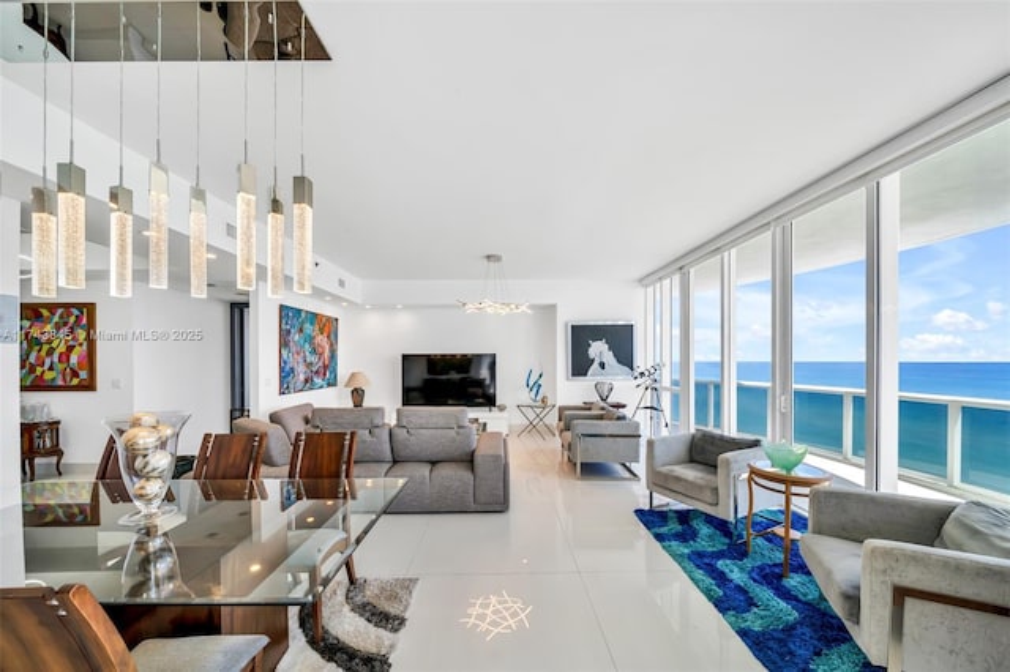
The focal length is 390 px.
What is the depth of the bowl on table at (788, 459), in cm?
266.4
